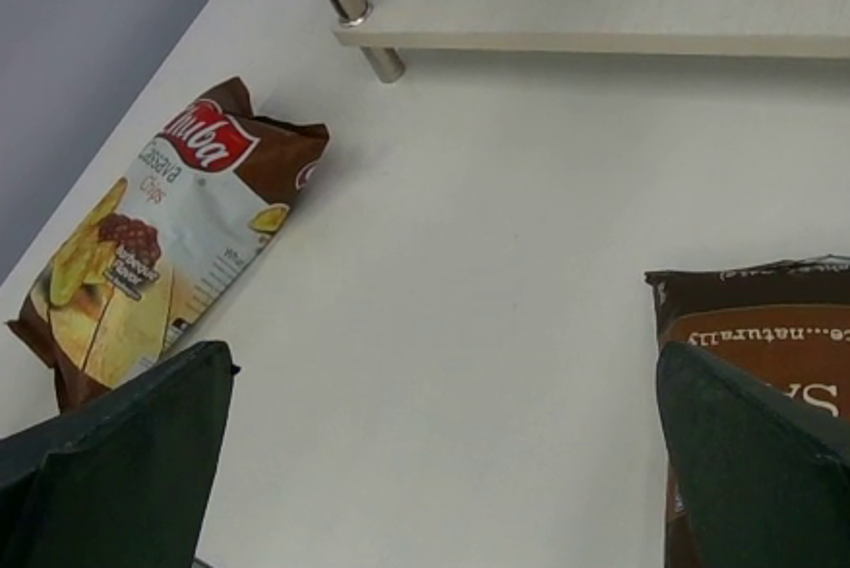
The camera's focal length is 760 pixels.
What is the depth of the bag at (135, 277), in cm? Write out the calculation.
True size ≈ 23.9 cm
Endpoints: (54, 374), (269, 120)
Size in pixels = √((269 − 54)² + (374 − 120)²) = 333 px
Depth = focal length × true size / size in pixels = 760 × 23.9 / 333 = 54.5 cm
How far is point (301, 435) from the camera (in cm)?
48.6
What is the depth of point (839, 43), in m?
0.40
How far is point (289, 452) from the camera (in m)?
0.48
